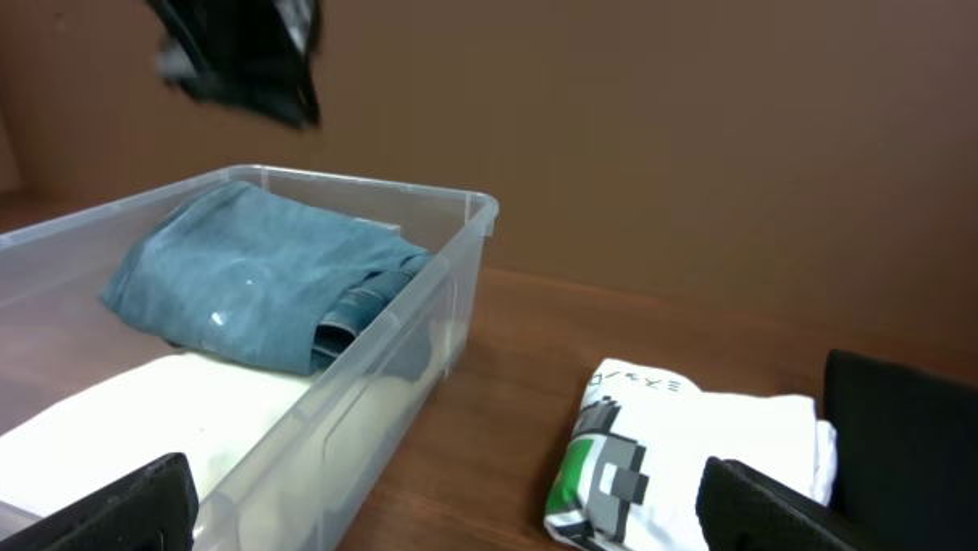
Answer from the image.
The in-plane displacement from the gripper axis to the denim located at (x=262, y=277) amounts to 154 mm to the left and 87 mm down.
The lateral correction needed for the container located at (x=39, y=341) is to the left.
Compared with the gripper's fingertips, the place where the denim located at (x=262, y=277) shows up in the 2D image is higher.
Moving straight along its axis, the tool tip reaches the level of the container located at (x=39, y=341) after 234 mm.
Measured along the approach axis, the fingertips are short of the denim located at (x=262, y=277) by 296 mm.
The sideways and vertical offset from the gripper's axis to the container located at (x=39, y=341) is 289 mm to the left and 109 mm down.
